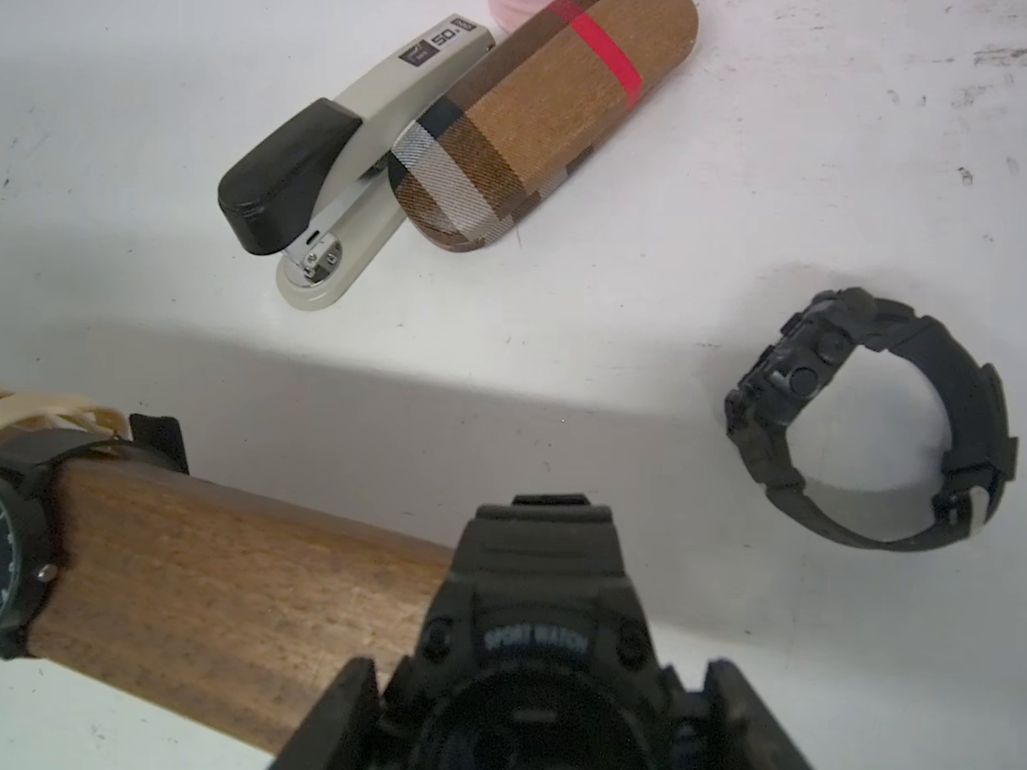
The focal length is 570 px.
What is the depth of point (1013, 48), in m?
0.251
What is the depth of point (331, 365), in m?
0.256
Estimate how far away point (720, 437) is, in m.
0.213
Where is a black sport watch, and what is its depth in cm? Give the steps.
Pixel: (538, 754)
Opposite edges: (388, 687), (681, 687)
Size in the image = 681 − 388 = 293 px
Real size ≈ 4.3 cm
Depth = focal length × real size ÷ size in the image = 570 × 4.3 ÷ 293 = 8.4 cm
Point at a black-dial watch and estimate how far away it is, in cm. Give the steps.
Pixel: (848, 320)
Opposite edges: (803, 525), (953, 340)
Size in the image = √((953 − 803)² + (525 − 340)²) = 238 px
Real size ≈ 7.4 cm
Depth = focal length × real size ÷ size in the image = 570 × 7.4 ÷ 238 = 17.7 cm
